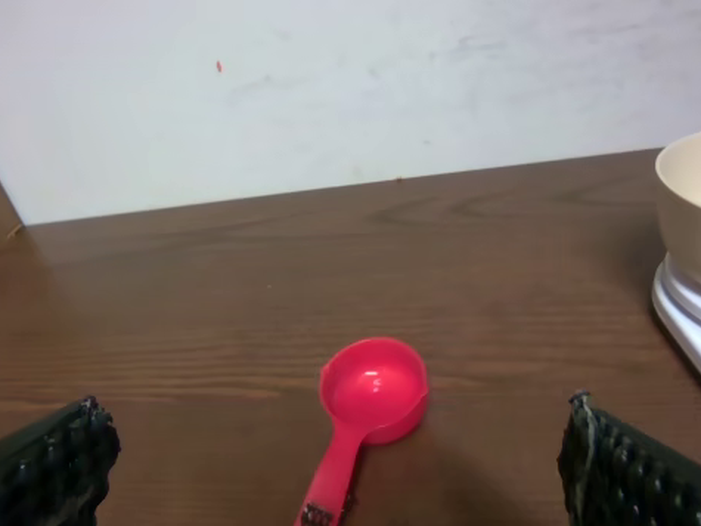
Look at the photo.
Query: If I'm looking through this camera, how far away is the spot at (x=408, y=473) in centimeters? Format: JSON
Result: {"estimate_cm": 26.2}
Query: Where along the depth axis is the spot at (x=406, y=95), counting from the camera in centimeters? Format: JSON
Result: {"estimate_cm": 55.7}
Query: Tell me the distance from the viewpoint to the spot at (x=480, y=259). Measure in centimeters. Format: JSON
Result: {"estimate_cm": 42.7}
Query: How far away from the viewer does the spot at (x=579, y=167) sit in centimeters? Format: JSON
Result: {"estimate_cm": 55.3}
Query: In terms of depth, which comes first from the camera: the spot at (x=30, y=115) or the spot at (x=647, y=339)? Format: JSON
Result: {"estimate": "spot at (x=647, y=339)"}
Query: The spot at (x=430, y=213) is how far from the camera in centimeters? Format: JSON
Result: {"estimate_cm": 51.7}
